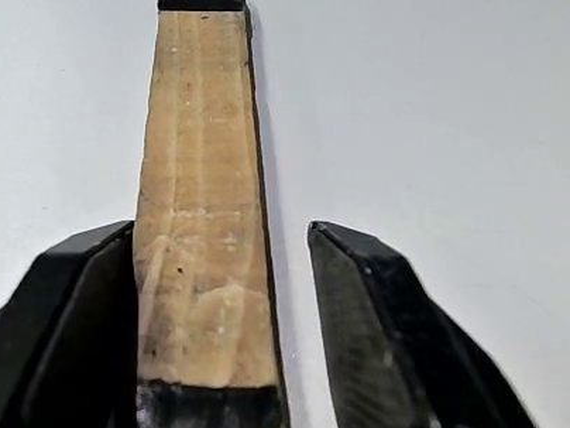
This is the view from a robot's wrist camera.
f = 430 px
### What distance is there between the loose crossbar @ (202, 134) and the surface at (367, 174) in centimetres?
4.7 cm.

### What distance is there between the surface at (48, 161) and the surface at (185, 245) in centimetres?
5.3 cm.

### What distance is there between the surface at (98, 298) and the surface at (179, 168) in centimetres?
3.8 cm.

